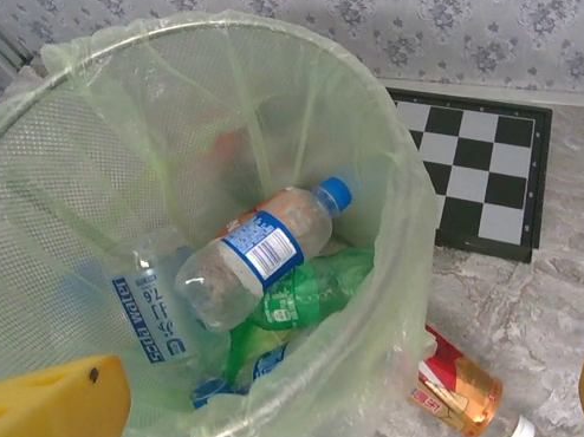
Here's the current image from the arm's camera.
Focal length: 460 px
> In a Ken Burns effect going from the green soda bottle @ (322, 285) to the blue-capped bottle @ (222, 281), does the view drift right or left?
left
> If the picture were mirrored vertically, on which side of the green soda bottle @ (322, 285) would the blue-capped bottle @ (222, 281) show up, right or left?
left
